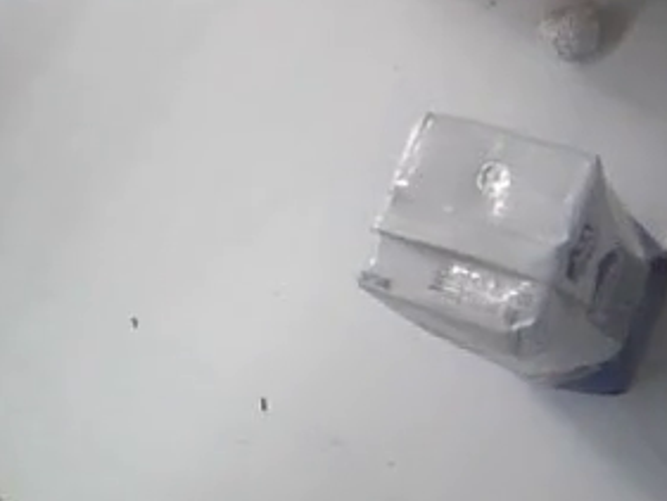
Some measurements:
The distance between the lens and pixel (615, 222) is 27.7 cm.
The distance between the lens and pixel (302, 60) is 40.9 cm.
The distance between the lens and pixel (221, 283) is 39.8 cm.
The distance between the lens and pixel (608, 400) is 33.6 cm.
